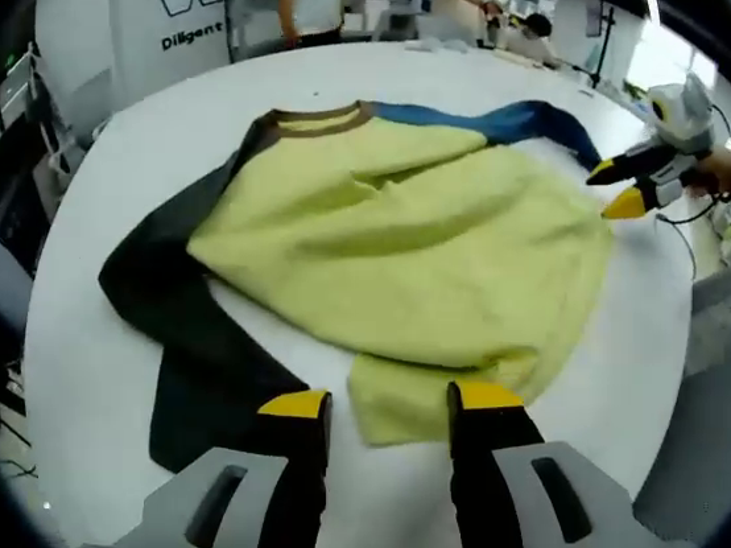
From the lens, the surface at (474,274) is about 16.9 centimetres away.
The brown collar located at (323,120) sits 29.8 centimetres from the camera.
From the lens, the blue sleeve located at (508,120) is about 30.4 centimetres away.
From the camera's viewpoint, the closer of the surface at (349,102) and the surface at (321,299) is the surface at (321,299).
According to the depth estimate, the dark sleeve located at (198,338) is 13.4 centimetres from the camera.
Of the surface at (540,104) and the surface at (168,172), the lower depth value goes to the surface at (168,172).
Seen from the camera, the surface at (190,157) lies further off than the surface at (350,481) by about 16.1 centimetres.
